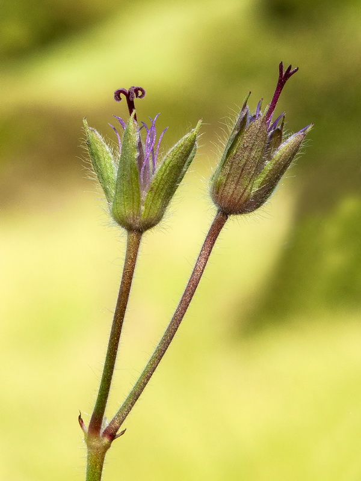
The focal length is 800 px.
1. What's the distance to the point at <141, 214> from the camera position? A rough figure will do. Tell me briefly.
Depth: 0.07 m.
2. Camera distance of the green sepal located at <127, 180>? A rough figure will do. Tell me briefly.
The depth is 0.07 m.
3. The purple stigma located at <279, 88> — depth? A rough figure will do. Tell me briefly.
That's 0.07 m.
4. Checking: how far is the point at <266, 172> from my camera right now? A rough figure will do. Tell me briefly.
That's 0.07 m.
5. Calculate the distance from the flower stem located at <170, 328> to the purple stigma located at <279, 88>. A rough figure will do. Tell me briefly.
Around 0.02 m, point to point.
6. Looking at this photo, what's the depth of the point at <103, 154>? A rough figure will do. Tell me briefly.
It's roughly 0.07 m from the lens.
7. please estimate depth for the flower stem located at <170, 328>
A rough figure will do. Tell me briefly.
Close to 0.07 m.
